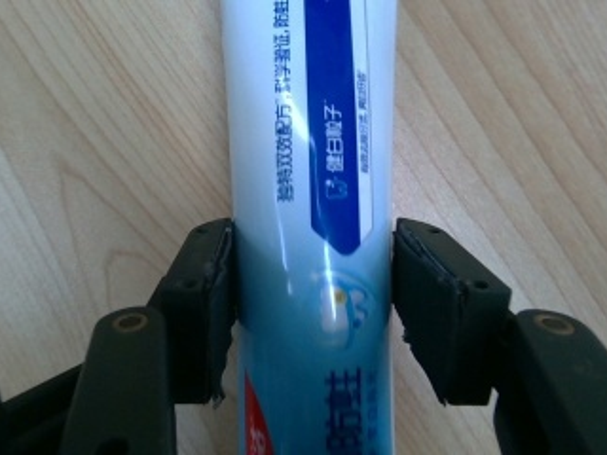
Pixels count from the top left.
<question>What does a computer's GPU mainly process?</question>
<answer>Graphics and parallel computations</answer>
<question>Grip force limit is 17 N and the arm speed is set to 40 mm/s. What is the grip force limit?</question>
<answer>The grip force limit is 17 N.</answer>
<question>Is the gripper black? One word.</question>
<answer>Yes</answer>
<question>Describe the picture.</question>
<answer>A black two-fingered gripper holds a white and blue tube with Chinese writing above a light wood-grain surface.</answer>
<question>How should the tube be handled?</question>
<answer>Grip it gently from both sides so its contents aren't squeezed out.</answer>
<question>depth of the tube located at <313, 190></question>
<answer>8.1 cm</answer>
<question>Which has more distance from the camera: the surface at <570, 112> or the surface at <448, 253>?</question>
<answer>the surface at <570, 112></answer>
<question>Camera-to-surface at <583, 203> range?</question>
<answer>12.8 cm</answer>
